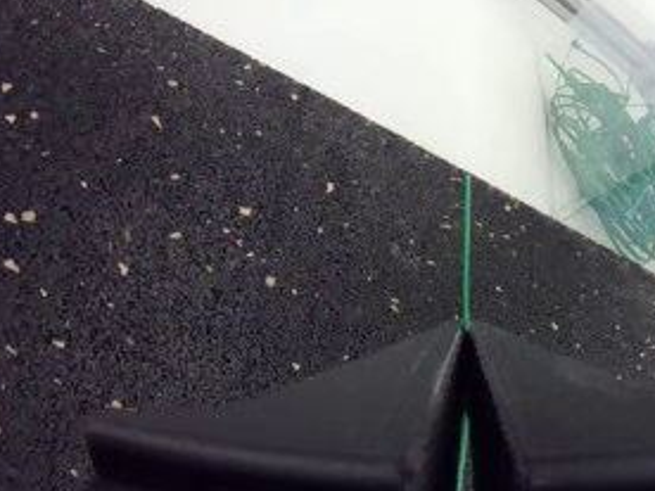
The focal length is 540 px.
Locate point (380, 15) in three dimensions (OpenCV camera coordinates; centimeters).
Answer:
(3.6, -18.0, 39.6)

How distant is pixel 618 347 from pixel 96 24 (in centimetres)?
40.8

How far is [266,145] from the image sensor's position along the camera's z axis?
28.3 cm

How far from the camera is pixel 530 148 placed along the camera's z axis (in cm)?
42.7

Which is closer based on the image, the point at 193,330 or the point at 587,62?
the point at 193,330

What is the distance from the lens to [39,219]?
0.691ft

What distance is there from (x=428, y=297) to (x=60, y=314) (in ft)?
0.627

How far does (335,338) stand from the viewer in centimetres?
25.9

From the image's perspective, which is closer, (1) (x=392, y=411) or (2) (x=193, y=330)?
(1) (x=392, y=411)

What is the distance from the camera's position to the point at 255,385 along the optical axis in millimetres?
231

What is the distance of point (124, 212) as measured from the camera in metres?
0.232

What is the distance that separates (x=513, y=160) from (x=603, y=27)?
16.4 cm

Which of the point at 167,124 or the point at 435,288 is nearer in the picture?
the point at 167,124

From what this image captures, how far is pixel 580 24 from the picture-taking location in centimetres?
45.1

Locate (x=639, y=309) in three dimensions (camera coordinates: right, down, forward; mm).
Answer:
(255, 59, 393)

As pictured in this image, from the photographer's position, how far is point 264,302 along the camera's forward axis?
250 mm

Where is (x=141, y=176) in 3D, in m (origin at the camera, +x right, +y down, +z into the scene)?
(-0.089, -0.030, 0.242)

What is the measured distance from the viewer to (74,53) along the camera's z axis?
0.244 m

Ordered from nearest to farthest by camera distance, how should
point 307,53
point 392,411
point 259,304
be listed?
point 392,411
point 259,304
point 307,53

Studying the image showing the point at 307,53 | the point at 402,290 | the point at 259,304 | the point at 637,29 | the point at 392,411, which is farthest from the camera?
the point at 637,29

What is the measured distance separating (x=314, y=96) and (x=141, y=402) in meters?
0.198

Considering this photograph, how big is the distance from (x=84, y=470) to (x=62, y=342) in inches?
1.98

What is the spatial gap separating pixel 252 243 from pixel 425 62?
9.01 inches
